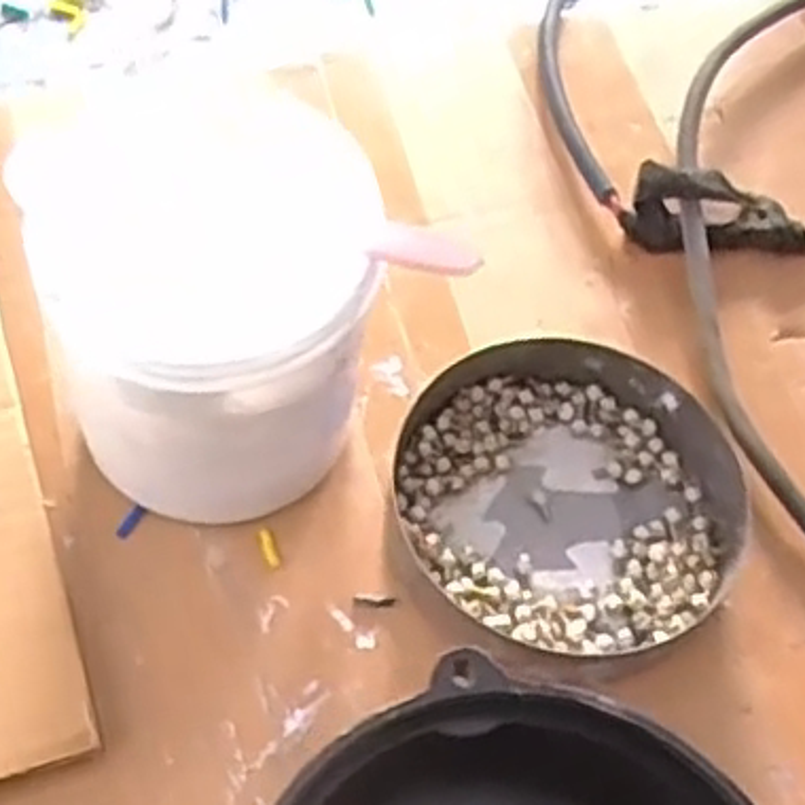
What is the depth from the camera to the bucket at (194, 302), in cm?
35.5
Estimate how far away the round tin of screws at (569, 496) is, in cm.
37.5
